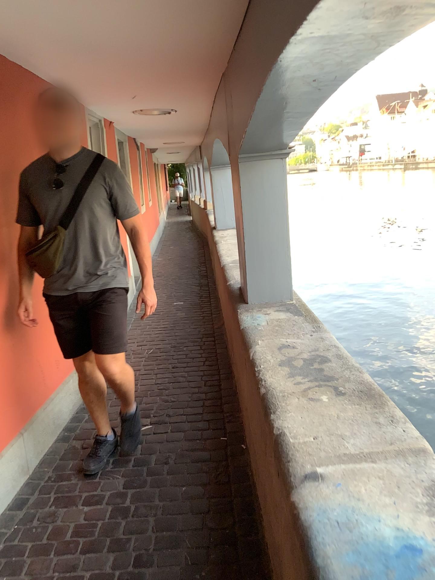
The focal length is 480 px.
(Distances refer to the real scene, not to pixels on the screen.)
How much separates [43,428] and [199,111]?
284 centimetres

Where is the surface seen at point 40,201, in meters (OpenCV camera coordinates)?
(-0.78, -0.38, 2.13)

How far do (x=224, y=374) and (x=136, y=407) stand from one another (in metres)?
0.68

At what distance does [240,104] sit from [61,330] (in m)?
1.30

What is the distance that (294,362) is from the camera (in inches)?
77.8

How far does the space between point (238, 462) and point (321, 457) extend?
1.13 meters

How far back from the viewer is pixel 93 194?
2.11 metres

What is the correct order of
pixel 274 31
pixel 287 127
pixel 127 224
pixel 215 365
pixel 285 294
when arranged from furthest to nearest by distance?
pixel 215 365 → pixel 285 294 → pixel 127 224 → pixel 287 127 → pixel 274 31

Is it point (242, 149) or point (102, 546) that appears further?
point (242, 149)

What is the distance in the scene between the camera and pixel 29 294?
2432 mm

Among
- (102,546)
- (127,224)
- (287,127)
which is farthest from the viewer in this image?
(127,224)

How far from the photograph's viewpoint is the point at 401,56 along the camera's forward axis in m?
1.25

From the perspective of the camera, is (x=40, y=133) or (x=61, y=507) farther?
(x=40, y=133)

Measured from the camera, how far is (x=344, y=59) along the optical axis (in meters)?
1.25

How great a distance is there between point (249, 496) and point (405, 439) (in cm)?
96

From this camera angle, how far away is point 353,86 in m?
1.56

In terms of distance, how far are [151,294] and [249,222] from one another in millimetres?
811

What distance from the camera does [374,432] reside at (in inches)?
55.8

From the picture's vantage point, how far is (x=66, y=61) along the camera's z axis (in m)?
2.37

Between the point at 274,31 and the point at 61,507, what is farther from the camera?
the point at 61,507

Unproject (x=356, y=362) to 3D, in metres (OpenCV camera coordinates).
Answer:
(0.56, 0.30, 1.98)

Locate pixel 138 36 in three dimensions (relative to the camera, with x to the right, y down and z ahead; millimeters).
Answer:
(-332, -1044, 2004)

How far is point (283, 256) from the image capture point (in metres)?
2.80
